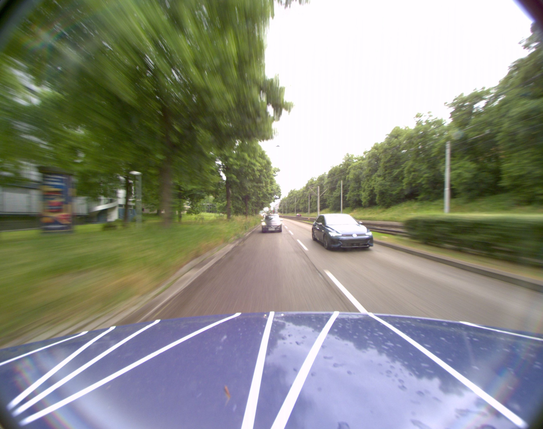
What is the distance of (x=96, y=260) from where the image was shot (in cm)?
426

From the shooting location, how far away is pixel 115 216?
32574mm

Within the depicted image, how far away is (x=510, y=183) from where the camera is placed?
65.7 ft

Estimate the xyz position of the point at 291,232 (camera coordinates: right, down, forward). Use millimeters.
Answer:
(1518, 1297, 15368)

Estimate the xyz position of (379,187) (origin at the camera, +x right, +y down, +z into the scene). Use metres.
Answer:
(21.87, -5.94, 38.88)

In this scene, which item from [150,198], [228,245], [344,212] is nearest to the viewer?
[228,245]

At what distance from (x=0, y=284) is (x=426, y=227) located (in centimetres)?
1114

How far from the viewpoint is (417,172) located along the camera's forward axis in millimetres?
32191

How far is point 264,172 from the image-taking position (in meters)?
18.2

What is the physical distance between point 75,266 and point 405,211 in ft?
130

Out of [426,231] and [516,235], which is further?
[426,231]

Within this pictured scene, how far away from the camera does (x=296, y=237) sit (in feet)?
42.0

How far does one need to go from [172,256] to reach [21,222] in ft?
97.8

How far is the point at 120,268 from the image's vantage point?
12.9 ft

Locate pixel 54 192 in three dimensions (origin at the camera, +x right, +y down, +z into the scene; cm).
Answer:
(-1231, -137, 1078)

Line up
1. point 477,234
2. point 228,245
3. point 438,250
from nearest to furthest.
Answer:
point 477,234, point 438,250, point 228,245

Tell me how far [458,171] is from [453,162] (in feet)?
9.87

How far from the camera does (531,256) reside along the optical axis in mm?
4508

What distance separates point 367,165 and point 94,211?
2426 inches

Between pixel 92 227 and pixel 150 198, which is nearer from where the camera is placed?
pixel 150 198

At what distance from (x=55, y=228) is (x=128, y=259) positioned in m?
11.3

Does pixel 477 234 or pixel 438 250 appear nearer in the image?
pixel 477 234

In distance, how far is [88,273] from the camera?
3.54m
